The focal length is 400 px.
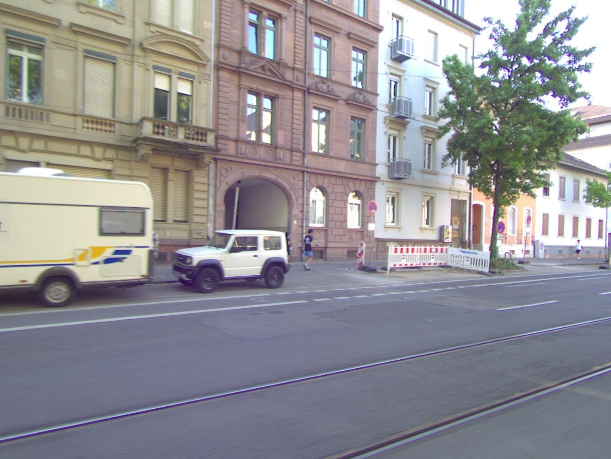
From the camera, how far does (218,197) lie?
1733 centimetres

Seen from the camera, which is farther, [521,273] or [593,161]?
[593,161]

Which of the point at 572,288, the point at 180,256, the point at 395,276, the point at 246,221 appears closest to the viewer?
the point at 180,256

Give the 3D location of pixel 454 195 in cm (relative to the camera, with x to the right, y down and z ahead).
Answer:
(995, -216, 2780)

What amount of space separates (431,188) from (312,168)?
977 centimetres

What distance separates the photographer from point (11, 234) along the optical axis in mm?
7910

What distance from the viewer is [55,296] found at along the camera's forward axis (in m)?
8.52

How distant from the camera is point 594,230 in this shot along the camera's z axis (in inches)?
1652

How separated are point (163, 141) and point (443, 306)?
36.7 feet

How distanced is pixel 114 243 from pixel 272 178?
10.7 meters

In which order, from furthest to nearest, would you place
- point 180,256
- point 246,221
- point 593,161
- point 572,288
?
point 593,161
point 246,221
point 572,288
point 180,256

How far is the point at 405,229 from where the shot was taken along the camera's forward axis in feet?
81.8

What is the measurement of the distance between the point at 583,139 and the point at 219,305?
178 ft

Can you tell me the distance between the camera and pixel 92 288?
1043 centimetres

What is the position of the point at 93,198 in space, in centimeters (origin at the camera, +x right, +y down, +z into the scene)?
(-476, -68, 876)

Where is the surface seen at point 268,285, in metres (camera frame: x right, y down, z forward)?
(-1.16, 1.67, 12.30)

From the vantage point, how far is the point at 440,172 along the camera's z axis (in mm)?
26831

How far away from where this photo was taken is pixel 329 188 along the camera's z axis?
21238 millimetres

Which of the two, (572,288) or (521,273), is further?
(521,273)

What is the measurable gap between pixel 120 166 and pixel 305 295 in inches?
361

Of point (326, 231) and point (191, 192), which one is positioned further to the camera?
point (326, 231)

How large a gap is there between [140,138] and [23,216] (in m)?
6.90

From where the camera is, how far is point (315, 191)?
70.2ft
